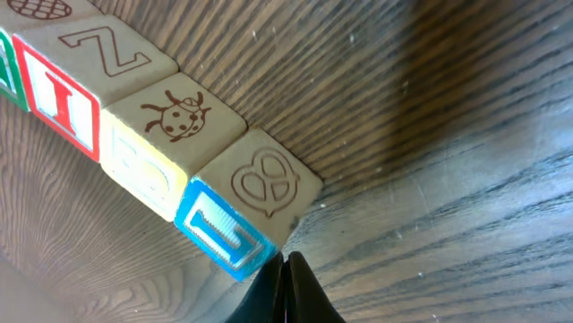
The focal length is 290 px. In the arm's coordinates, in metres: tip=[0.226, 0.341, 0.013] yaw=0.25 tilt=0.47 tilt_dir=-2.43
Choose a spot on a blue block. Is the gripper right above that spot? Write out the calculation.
Blue block: pixel (219, 235)
Going straight down, the gripper lands at: (308, 218)
Gap right in the image ≈ -0.016 m
Gap up in the image ≈ 0.018 m, after correcting for the viewing angle (in raw pixels, the point is below the landing spot)
Image right, in the arm's axes = (cos(yaw), sin(yaw)) = (cos(0.25), sin(0.25)) = (0.969, 0.247)
Image up, in the arm's axes = (-sin(yaw), cos(yaw)) = (-0.247, 0.969)
Move = gap right * image right + gap up * image up = -0.016 * (0.969, 0.247) + 0.018 * (-0.247, 0.969) = (-0.020, 0.013) m
New position = tip + move = (0.226, 0.341) + (-0.020, 0.013) = (0.206, 0.354) m
Length of the move = sqrt((-0.020)^2 + 0.013^2) = 0.024 m
Lined up (within 0.02 m)? 0.024 >= 0.02, so no
